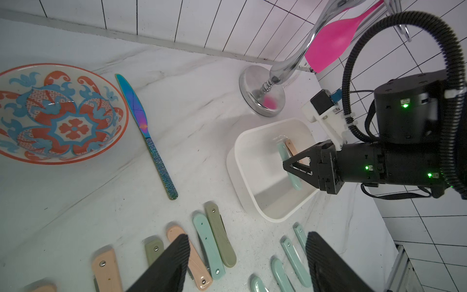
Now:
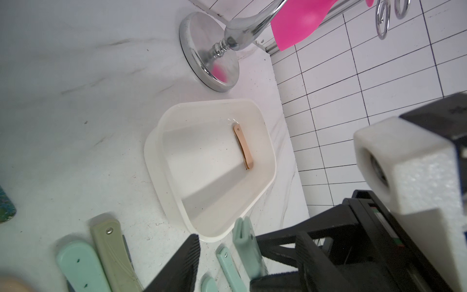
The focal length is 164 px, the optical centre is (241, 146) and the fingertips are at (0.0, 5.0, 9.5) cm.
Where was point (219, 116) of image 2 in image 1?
[272, 135]
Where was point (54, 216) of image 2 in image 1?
[190, 199]
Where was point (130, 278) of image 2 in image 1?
[226, 241]
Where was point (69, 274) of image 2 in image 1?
[198, 230]
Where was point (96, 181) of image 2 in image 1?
[205, 182]
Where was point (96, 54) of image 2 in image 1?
[199, 112]
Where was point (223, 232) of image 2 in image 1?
[284, 216]
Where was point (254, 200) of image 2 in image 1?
[308, 197]
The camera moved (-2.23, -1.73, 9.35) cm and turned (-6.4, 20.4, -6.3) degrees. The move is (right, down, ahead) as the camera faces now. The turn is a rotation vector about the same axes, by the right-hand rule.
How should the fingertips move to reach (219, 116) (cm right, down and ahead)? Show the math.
Same point in image 1: (272, 135)
Lens distortion: small
Corrected for the turn = (272, 135) rotated by (6.4, -20.4, 6.3) degrees = (215, 117)
Parallax in x = 215 − 219 = -4 px, too small to triangulate
Depth ≈ 32.6 cm
Right of the camera ≈ -4.5 cm
Down from the camera ≈ -5.6 cm
Offset = (right, down, depth) − fingertips = (-4.5, -5.6, 32.6) − (0.0, 5.0, 9.5) = (-4.5, -10.6, 23.1) cm
Is that point where the fingertips would close? no
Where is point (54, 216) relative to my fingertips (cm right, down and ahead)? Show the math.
Same point in image 1: (190, 199)
Lens distortion: small
Corrected for the turn = (190, 199) rotated by (6.4, -20.4, 6.3) degrees = (111, 178)
Parallax in x = 111 − 54 = 57 px
Pixels from centre = 111 − 241 = -130 px
Depth = (focal length × move right − pixels from centre × move ahead) / parallax = (164 × (-2.23) − (-130) × 9.35) / 57 = (-365.72 − (-1215.5)) / 57 = 849.78 / 57 = 14.9 cm
Right of the camera ≈ -17.1 cm
Down from the camera ≈ 5.9 cm
Offset = (right, down, depth) − fingertips = (-17.1, 5.9, 14.9) − (0.0, 5.0, 9.5) = (-17.1, 0.9, 5.4) cm
Is that point where the fingertips would close? no
